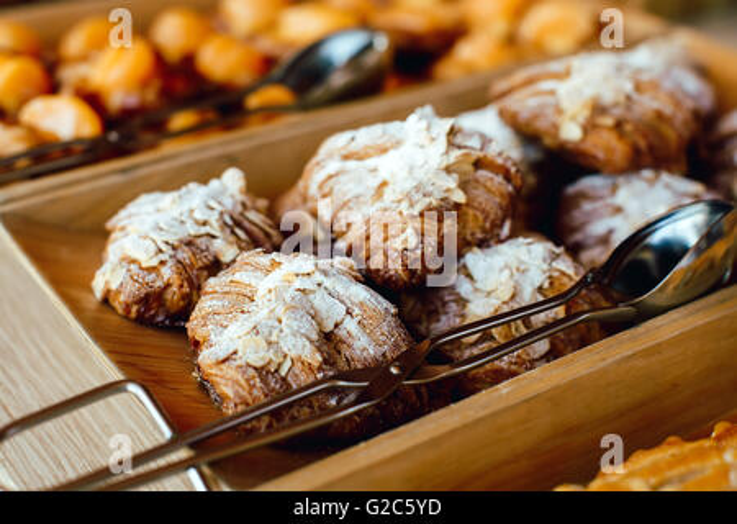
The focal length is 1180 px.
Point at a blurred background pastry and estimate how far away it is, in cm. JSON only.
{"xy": [611, 107], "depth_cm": 51.4}
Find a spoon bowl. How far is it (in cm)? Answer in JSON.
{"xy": [336, 67], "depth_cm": 65.1}
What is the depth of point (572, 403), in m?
0.41
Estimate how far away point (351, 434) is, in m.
0.41
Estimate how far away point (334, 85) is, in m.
0.64
